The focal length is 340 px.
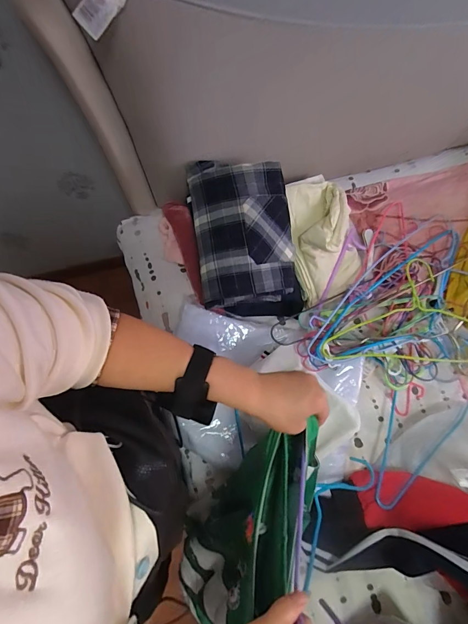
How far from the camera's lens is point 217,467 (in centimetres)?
66.1

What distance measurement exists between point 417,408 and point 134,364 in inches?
24.61

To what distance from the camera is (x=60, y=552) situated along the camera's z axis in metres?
0.17

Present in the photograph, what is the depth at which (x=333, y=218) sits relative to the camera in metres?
0.69

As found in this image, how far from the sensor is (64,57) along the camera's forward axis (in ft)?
1.49

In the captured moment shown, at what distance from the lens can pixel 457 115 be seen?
71.4cm

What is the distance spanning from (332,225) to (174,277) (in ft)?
1.14

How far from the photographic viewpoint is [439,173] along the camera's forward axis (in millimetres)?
843

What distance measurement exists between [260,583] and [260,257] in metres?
0.45

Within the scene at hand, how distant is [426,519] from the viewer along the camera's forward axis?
565 mm

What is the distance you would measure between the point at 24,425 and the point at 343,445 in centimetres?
59.6

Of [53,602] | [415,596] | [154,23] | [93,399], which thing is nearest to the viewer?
[53,602]

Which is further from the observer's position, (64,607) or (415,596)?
(415,596)

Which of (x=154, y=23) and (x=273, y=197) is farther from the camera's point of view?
(x=273, y=197)

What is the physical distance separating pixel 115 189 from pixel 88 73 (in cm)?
53.7

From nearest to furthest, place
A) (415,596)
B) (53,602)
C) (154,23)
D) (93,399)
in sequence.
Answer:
(53,602), (93,399), (154,23), (415,596)

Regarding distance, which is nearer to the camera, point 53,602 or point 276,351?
point 53,602

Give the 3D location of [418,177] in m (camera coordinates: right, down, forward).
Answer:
(0.452, -0.330, 0.844)

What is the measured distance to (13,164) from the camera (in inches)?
33.57

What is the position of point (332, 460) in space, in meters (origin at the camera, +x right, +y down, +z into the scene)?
(0.183, 0.278, 0.645)

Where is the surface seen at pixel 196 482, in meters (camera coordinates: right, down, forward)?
(-0.074, 0.333, 0.676)

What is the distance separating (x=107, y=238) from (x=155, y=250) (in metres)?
0.48

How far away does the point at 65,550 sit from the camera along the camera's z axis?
17.6 cm
